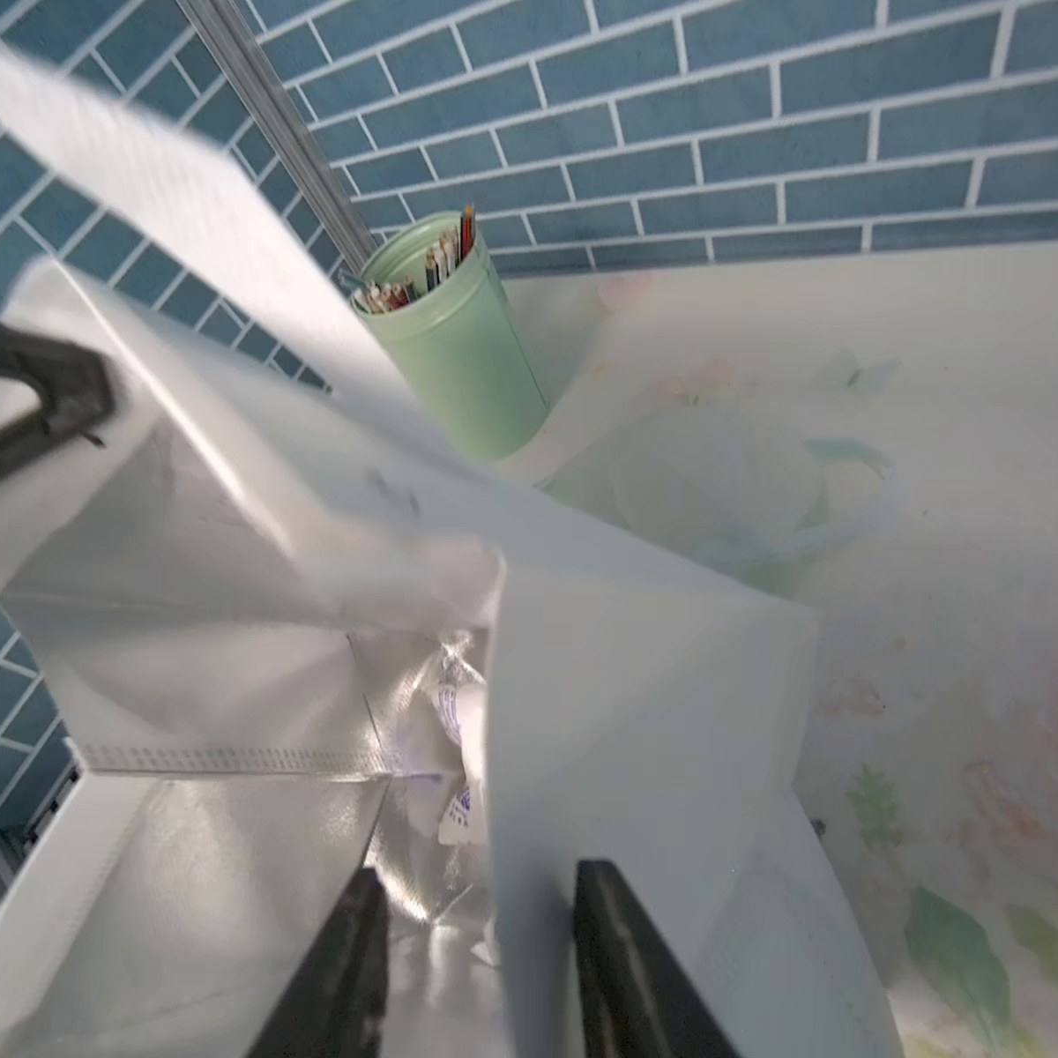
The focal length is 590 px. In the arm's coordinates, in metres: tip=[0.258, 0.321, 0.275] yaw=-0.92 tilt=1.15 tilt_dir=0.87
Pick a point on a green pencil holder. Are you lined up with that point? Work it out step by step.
Green pencil holder: at (450, 339)
Going straight down, the gripper lands at: (711, 978)
Error right in the picture ≈ -0.087 m
Error up in the picture ≈ 0.368 m
Picture right, in the arm's axes = (cos(yaw), sin(yaw)) = (cos(-0.92), sin(-0.92)) = (0.606, -0.796)
Picture up, in the arm's axes = (-sin(yaw), cos(yaw)) = (0.796, 0.606)
Move = error right · picture right + error up · picture up = -0.087 · (0.606, -0.796) + 0.368 · (0.796, 0.606) = (0.240, 0.292) m
New position = tip + move = (0.258, 0.321) + (0.240, 0.292) = (0.498, 0.613) m
Length of the move = √(0.240² + 0.292²) = 0.378 m
Lined up (within 0.02 m)? 0.378 ≥ 0.02, so no
